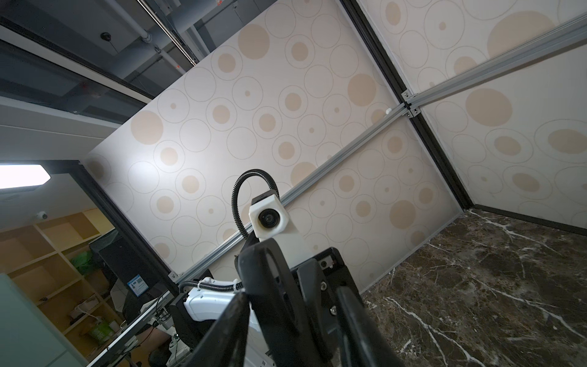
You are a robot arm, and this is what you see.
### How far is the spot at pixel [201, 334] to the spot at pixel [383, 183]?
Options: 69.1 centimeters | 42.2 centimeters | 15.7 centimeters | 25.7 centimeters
69.1 centimeters

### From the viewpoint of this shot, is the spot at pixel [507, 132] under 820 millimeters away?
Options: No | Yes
Yes

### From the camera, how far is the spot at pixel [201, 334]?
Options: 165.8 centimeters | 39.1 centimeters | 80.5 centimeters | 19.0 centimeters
39.1 centimeters

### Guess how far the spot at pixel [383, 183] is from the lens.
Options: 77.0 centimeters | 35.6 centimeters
77.0 centimeters

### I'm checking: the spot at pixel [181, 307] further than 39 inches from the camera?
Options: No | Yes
No

